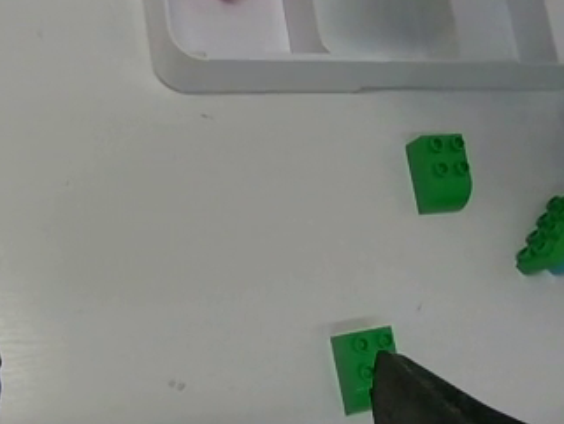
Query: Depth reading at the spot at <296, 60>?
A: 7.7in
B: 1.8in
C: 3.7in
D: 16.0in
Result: D
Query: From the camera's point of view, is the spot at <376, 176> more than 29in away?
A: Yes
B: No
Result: B
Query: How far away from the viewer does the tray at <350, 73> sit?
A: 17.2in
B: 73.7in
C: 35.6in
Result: A
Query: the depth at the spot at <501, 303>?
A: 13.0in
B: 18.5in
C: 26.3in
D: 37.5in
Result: B
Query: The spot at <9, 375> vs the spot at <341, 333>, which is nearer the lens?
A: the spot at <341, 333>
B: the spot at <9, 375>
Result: B
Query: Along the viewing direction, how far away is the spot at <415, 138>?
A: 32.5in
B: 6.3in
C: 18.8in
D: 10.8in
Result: C
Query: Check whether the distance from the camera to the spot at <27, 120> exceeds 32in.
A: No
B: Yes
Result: A
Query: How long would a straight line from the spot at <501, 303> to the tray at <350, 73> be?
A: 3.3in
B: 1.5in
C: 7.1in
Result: C
